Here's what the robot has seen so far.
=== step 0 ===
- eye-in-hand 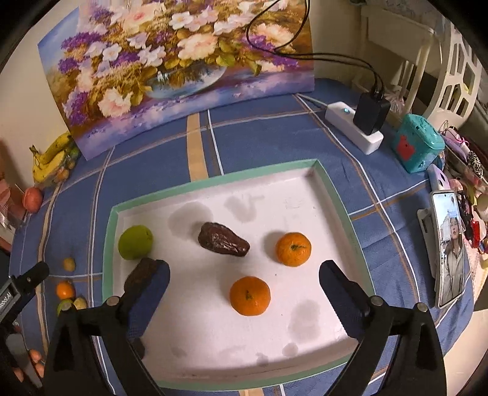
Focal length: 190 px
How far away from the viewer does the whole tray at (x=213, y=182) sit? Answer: About 22.7 cm
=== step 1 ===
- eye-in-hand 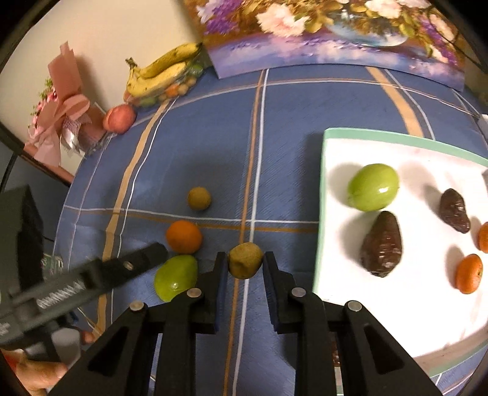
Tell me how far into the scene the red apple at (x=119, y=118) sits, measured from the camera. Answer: About 33.4 cm
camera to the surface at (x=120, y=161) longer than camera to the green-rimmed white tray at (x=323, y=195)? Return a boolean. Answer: True
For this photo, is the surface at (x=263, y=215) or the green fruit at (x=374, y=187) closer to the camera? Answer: The green fruit at (x=374, y=187)
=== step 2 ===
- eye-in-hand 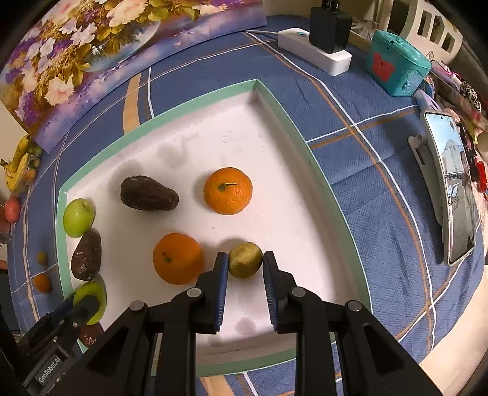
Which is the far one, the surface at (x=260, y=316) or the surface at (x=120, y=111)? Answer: The surface at (x=120, y=111)
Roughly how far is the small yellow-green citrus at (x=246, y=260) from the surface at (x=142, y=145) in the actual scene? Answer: About 16.6 cm
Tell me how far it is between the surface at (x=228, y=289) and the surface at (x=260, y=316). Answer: About 3.3 cm
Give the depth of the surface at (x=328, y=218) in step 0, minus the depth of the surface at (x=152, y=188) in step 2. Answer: 6.5 cm
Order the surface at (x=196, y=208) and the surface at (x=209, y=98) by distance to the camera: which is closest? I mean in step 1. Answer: The surface at (x=196, y=208)
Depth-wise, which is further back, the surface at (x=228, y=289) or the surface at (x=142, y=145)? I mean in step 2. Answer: The surface at (x=142, y=145)
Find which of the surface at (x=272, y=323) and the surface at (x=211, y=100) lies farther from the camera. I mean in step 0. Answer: The surface at (x=211, y=100)
